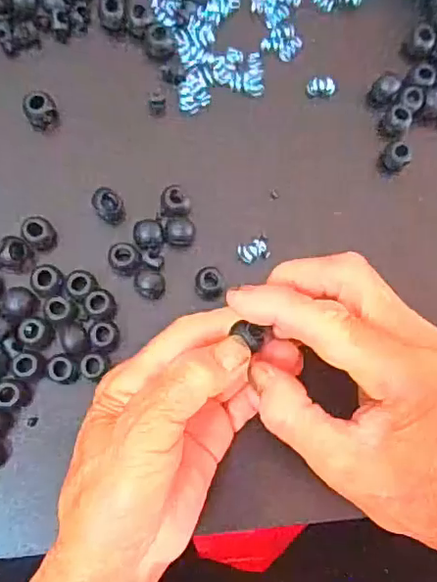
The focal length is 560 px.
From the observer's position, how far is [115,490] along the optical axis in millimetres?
216

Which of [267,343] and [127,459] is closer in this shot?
[127,459]

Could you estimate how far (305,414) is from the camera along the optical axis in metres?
0.222

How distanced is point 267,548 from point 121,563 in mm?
319

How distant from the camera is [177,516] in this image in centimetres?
23.9

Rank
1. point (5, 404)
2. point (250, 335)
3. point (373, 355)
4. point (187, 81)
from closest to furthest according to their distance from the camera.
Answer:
point (373, 355) < point (250, 335) < point (5, 404) < point (187, 81)

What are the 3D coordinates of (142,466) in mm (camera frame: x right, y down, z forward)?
(-30, 69, 216)

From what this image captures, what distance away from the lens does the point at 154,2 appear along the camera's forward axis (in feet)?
1.066

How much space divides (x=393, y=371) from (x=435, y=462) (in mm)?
42

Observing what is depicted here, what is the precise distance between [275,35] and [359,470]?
244 mm

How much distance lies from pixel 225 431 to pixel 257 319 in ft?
0.239

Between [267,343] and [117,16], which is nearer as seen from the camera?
[267,343]

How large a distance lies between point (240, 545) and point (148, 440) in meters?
0.344

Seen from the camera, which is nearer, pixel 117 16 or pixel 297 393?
pixel 297 393

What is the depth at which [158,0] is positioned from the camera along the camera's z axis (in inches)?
12.80

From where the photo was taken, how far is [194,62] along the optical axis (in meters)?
0.319

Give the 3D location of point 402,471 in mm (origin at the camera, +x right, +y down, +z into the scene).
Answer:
(73, 72, 211)

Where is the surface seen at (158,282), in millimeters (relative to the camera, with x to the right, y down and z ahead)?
(-31, -4, 294)

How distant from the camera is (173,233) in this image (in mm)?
295

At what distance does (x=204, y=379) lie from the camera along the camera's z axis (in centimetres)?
22.4

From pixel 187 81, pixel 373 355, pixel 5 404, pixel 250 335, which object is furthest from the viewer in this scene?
pixel 187 81

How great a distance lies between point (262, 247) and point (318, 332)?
0.095 m

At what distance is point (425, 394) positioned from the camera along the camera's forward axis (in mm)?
207
